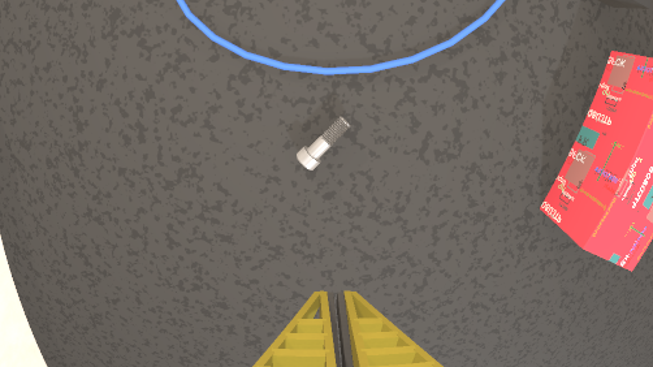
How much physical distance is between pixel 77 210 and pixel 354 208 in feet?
0.626

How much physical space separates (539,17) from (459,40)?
0.058 meters

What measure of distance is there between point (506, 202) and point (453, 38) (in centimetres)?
11.2

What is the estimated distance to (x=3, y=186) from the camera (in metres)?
0.189

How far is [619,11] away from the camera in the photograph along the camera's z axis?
15.8cm

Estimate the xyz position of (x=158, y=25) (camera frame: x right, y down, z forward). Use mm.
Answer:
(-89, -85, 158)

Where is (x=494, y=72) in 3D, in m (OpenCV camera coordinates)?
(0.097, -0.062, 0.176)

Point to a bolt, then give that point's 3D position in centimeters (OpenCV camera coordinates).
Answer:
[321,145], at (-0.2, -2.0, 17.9)

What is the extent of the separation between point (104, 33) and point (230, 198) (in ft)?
0.409

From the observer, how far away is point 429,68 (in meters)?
0.175

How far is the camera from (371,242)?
0.216 m

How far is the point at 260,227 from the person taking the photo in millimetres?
209

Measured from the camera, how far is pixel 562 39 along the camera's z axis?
168 millimetres

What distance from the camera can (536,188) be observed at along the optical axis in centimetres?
20.7

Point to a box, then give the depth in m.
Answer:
(627, 159), 0.147 m

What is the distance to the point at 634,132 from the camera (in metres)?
0.145

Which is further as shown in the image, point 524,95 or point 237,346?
point 237,346
